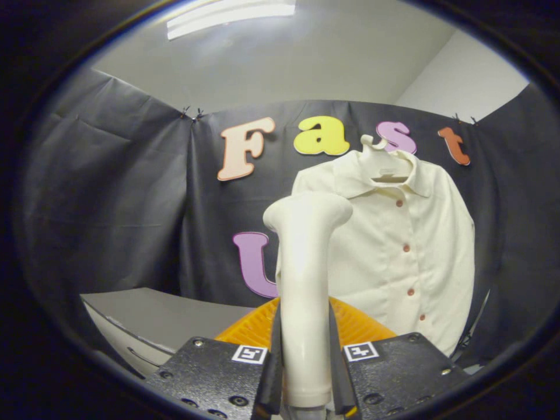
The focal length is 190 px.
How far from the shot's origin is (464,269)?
0.24 meters

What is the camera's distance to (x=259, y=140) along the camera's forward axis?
0.78 metres

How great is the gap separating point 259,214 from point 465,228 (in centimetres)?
65.2

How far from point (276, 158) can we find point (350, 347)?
0.76 meters

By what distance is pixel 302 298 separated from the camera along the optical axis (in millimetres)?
107

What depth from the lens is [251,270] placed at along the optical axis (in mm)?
679

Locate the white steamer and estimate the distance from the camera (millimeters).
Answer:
(305, 280), 114 millimeters

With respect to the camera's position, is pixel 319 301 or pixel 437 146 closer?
pixel 319 301

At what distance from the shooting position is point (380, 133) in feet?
2.39

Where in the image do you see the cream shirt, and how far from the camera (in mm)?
[402, 256], 284 mm

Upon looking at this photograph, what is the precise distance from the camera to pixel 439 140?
0.68 m

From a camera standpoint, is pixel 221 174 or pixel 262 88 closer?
pixel 221 174

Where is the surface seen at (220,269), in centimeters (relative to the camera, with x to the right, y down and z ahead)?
(-24.3, 26.6, 69.9)

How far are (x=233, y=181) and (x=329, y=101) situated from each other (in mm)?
691

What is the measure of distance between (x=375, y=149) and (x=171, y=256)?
0.77 meters

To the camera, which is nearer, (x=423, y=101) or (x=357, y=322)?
(x=357, y=322)

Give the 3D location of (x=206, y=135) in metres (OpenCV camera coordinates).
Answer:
(-0.386, -0.430, 0.855)

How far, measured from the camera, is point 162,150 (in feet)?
2.28

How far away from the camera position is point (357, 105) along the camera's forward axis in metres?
0.81
